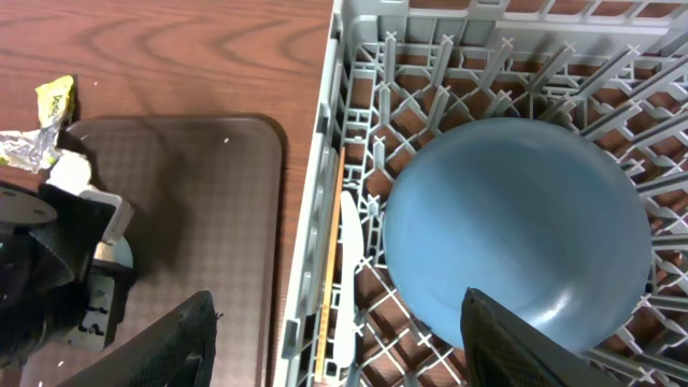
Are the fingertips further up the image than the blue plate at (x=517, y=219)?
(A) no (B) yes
(A)
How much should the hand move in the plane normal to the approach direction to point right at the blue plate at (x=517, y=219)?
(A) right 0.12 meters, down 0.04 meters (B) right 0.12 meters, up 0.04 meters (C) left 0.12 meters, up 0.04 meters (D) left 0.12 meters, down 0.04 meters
(A)
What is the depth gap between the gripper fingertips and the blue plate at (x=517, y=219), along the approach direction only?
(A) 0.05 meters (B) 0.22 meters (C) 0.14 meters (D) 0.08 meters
(C)
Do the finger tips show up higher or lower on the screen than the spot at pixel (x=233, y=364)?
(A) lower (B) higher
(B)
